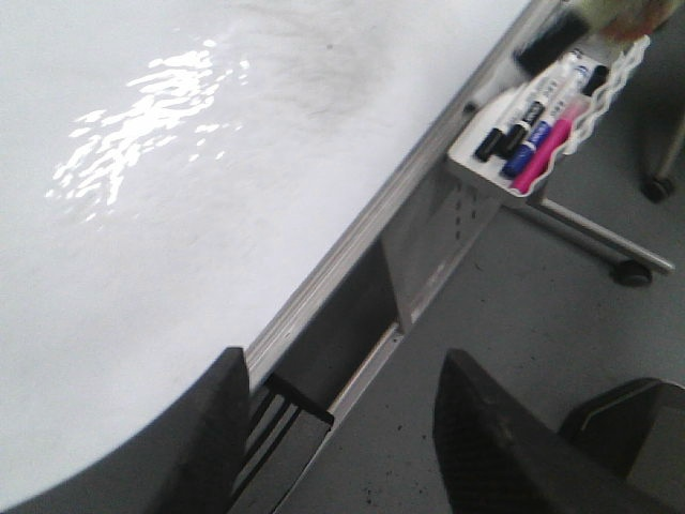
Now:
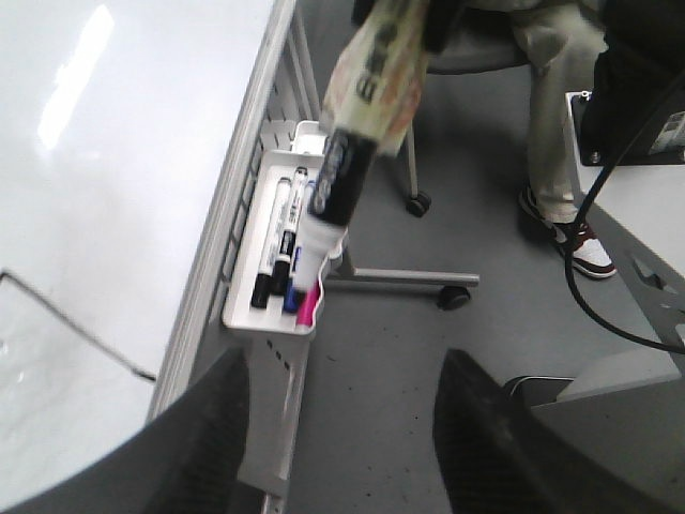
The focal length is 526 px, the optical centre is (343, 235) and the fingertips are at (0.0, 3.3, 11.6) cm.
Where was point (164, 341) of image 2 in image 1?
[431, 118]
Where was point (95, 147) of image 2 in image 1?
out of view
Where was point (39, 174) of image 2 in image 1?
out of view
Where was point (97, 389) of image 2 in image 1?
[376, 124]
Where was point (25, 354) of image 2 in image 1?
[341, 64]
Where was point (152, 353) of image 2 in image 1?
[419, 123]
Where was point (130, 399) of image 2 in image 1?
[392, 146]
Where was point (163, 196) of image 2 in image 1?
out of view
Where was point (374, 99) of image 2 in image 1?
out of view
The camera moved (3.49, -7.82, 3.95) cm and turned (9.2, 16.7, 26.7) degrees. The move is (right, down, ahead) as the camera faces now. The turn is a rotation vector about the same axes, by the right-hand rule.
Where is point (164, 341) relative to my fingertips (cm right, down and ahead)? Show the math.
Match in image 1: (431, 118)
Lens distortion: small
Without the rotation = (431, 118) rotated by (-9.2, -16.7, -26.7) degrees = (240, 210)
Disparity in y = 210 - 341 = -131 px
Pixels from centre = 210 - 235 = -25 px
Depth = (focal length × move down - pixels from centre × move ahead) / disparity = (526 × (-7.82) - (-25) × 3.95) / (-131) = (-4113.32 - (-98.75)) / (-131) = -4014.57 / (-131) = 30.6 cm
Right of the camera = (x - centre x) × depth / focal length = (164 - 343) × 30.6 / 526 = -10.4 cm
Down from the camera = (y - centre y) × depth / focal length = (341 - 235) × 30.6 / 526 = 6.2 cm
Offset = (right, down, depth) - fingertips = (-10.4, 6.2, 30.6) - (0.0, 3.3, 11.6) = (-10.4, 2.9, 19.0) cm
Is that point where the fingertips would close? no
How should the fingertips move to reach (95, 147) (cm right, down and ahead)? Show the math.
Match in image 1: out of view, so can't triangulate
Estimated depth ≈ 31.2 cm
Right of the camera ≈ -14.5 cm
Down from the camera ≈ -5.2 cm
Offset = (right, down, depth) - fingertips = (-14.5, -5.2, 31.2) - (0.0, 3.3, 11.6) = (-14.5, -8.5, 19.6) cm
Is that point where the fingertips would close? no
